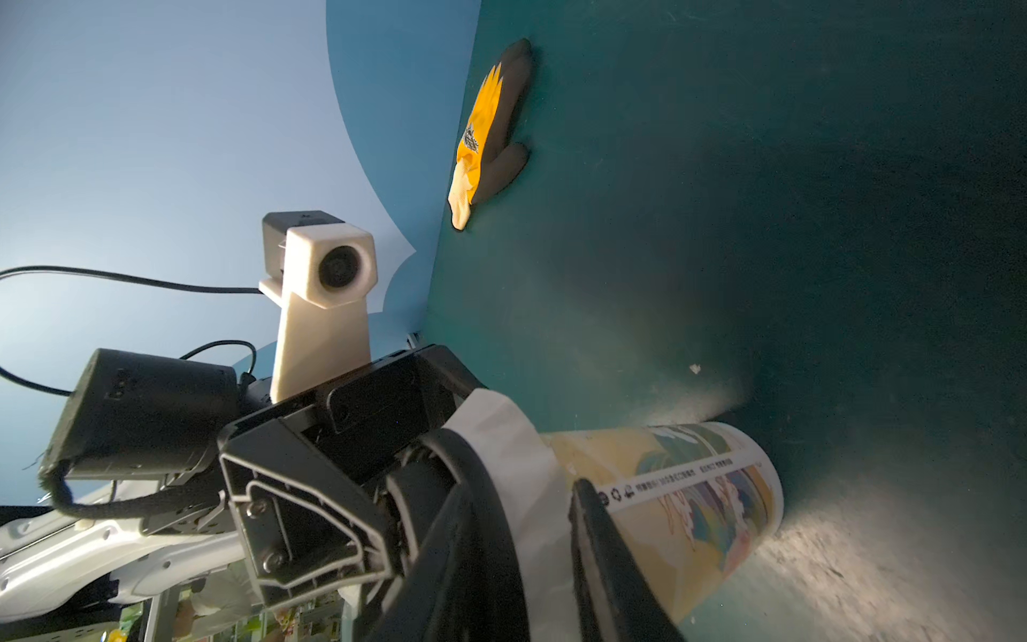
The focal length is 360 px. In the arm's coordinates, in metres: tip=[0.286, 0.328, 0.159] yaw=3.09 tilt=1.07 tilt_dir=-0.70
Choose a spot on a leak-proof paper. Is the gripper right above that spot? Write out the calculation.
Leak-proof paper: pixel (512, 445)
Spot straight below the gripper: (628, 490)
Offset right in the image: about -0.010 m
Offset up in the image: about 0.017 m
Image right, in the arm's axes = (cos(yaw), sin(yaw)) = (cos(3.09), sin(3.09)) = (-0.999, 0.052)
Image up, in the arm's axes = (-sin(yaw), cos(yaw)) = (-0.052, -0.999)
Move = offset right * image right + offset up * image up = -0.010 * (-0.999, 0.052) + 0.017 * (-0.052, -0.999) = (0.009, -0.018) m
Goal = tip + move = (0.286, 0.328) + (0.009, -0.018) = (0.295, 0.310) m
Distance to move = sqrt(0.009^2 + (-0.018)^2) = 0.02012 m
Lined up (within 0.02 m)? 0.02012 >= 0.02, so no
